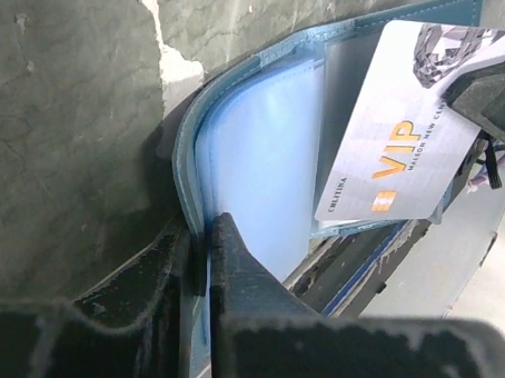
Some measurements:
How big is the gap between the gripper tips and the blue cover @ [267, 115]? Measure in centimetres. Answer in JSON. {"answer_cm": 3.8}
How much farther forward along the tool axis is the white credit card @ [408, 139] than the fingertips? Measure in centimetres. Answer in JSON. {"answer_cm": 3.7}
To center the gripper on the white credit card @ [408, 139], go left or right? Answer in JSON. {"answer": "right"}
